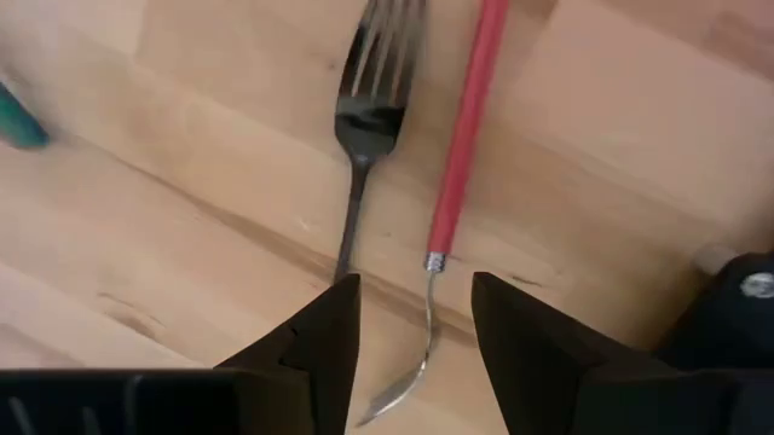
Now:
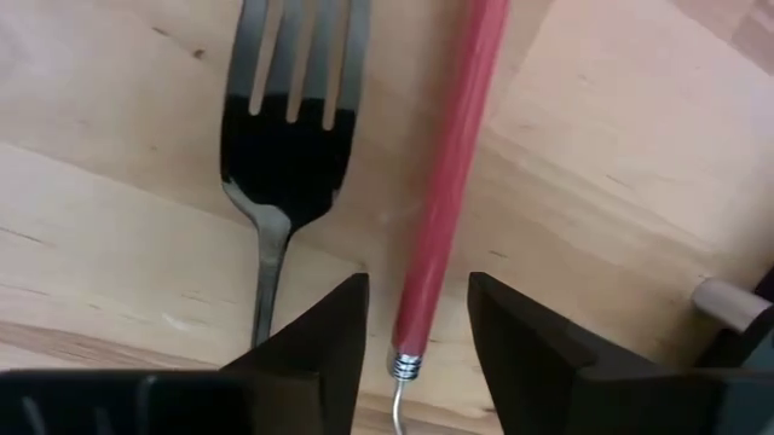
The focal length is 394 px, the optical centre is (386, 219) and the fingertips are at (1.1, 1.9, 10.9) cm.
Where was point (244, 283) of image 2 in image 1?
[341, 201]
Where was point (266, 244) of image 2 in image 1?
[355, 176]
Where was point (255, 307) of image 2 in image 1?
[346, 217]
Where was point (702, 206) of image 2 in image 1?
[692, 179]
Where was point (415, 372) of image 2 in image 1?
[442, 267]
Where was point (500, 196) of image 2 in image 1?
[513, 157]
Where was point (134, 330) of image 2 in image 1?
[282, 226]
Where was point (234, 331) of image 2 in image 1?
[334, 232]
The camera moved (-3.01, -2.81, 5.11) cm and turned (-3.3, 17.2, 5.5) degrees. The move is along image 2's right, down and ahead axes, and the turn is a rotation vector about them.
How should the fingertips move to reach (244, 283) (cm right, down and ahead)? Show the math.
In image 1: (341, 201)
Lens distortion: small
With the camera's turn undone = (341, 201) rotated by (3.3, -17.2, -5.5) degrees = (210, 186)
Shift in y = 186 - 283 = -97 px
Pixels from centre = 186 - 219 = -33 px
Depth = (focal length * move down - pixels from centre * move ahead) / shift = (394 * (-2.81) - (-33) * 5.11) / (-97) = (-1107.14 - (-168.63)) / (-97) = -938.51 / (-97) = 9.7 cm
Right of the camera = (x - centre x) * depth / focal length = (244 - 386) * 9.7 / 394 = -3.5 cm
Down from the camera = (y - centre y) * depth / focal length = (283 - 219) * 9.7 / 394 = 1.6 cm
From the fingertips = (right, down, depth) - fingertips = (-3.5, 1.6, 9.7) - (1.1, 1.9, 10.9) = (-4.6, -0.3, -1.2) cm
Would the fingertips close on that exact spot? maybe
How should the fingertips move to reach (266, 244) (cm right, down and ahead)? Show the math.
In image 1: (355, 176)
Lens distortion: small
With the camera's turn undone = (355, 176) rotated by (3.3, -17.2, -5.5) degrees = (223, 158)
Shift in y = 158 - 244 = -86 px
Pixels from centre = 158 - 219 = -61 px
Depth = (focal length * move down - pixels from centre * move ahead) / shift = (394 * (-2.81) - (-61) * 5.11) / (-86) = (-1107.14 - (-311.71)) / (-86) = -795.43 / (-86) = 9.2 cm
Right of the camera = (x - centre x) * depth / focal length = (266 - 386) * 9.2 / 394 = -2.8 cm
Down from the camera = (y - centre y) * depth / focal length = (244 - 219) * 9.2 / 394 = 0.6 cm
From the fingertips = (right, down, depth) - fingertips = (-2.8, 0.6, 9.2) - (1.1, 1.9, 10.9) = (-3.9, -1.3, -1.7) cm
Would the fingertips close on that exact spot? maybe
